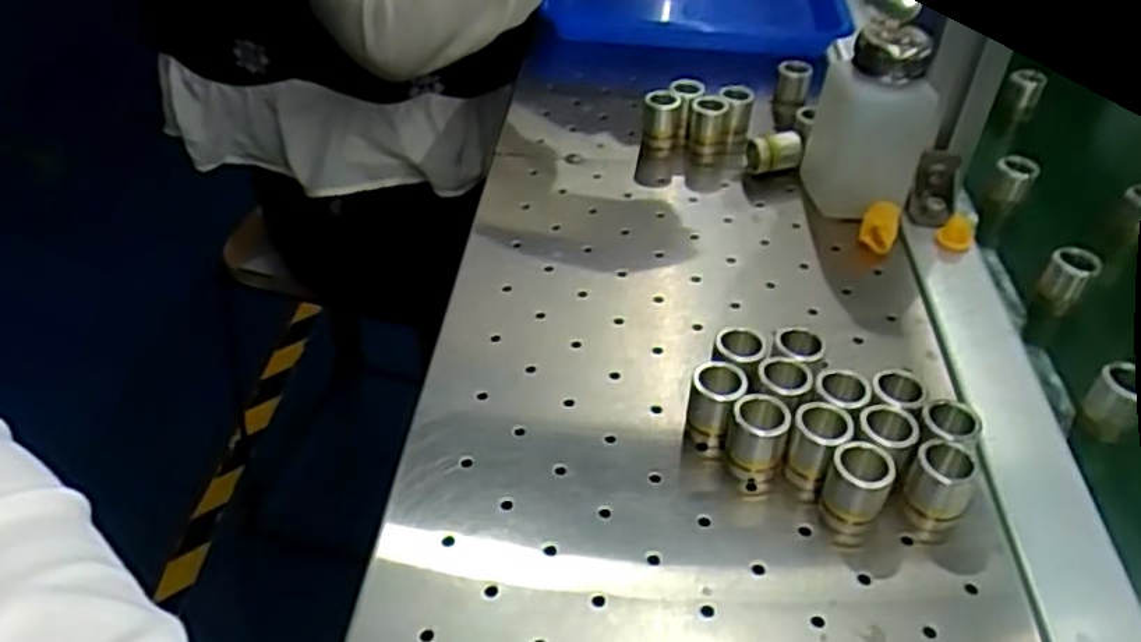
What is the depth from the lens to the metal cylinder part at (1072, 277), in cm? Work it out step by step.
Opposite edges: (1094, 253), (1050, 313)
Physical span parallel to the image plane ≈ 3.8 cm
Apparent span = √((1094 − 1050)² + (313 − 253)²) = 74 px
Focal length ≈ 880 px
Depth = focal length × physical span / apparent span = 880 × 3.8 / 74 = 45.2 cm
